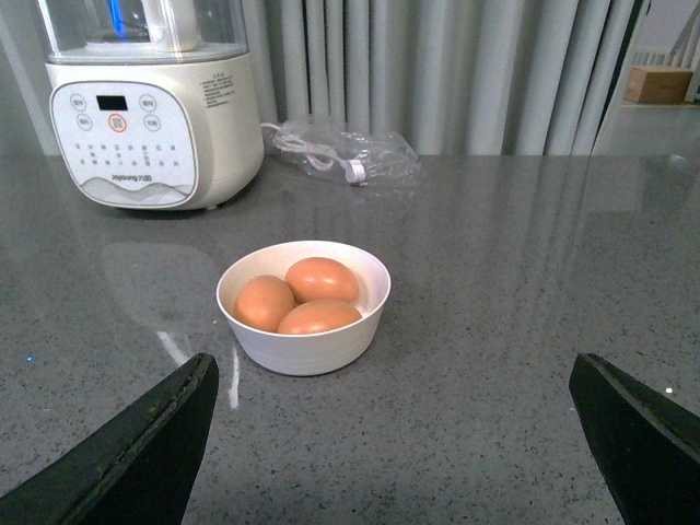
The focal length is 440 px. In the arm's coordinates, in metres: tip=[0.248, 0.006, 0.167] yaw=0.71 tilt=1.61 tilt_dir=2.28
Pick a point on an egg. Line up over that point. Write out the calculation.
Egg: pixel (317, 316)
Spot straight below the gripper: below the image
Gap right in the image ≈ -0.032 m
Gap up in the image ≈ 0.146 m
Image right, in the arm's axes = (cos(yaw), sin(yaw)) = (cos(0.71), sin(0.71)) = (0.758, 0.652)
Image up, in the arm's axes = (-sin(yaw), cos(yaw)) = (-0.652, 0.758)
Move = gap right × image right + gap up × image up = -0.032 × (0.758, 0.652) + 0.146 × (-0.652, 0.758) = (-0.119, 0.090) m
New position = tip + move = (0.248, 0.006) + (-0.119, 0.090) = (0.129, 0.096) m
Length of the move = √((-0.119)² + 0.090²) = 0.149 m
Lined up to begin with (within 0.02 m)? 0.149 ≥ 0.02, so no
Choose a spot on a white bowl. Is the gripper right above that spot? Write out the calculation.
White bowl: pixel (314, 354)
Spot straight below the gripper: below the image
Gap right in the image ≈ -0.033 m
Gap up in the image ≈ 0.129 m
Image right, in the arm's axes = (cos(yaw), sin(yaw)) = (cos(0.71), sin(0.71)) = (0.758, 0.652)
Image up, in the arm's axes = (-sin(yaw), cos(yaw)) = (-0.652, 0.758)
Move = gap right × image right + gap up × image up = -0.033 × (0.758, 0.652) + 0.129 × (-0.652, 0.758) = (-0.109, 0.076) m
New position = tip + move = (0.248, 0.006) + (-0.109, 0.076) = (0.139, 0.082) m
Length of the move = √((-0.109)² + 0.076²) = 0.133 m
Lined up (within 0.02 m)? 0.133 ≥ 0.02, so no
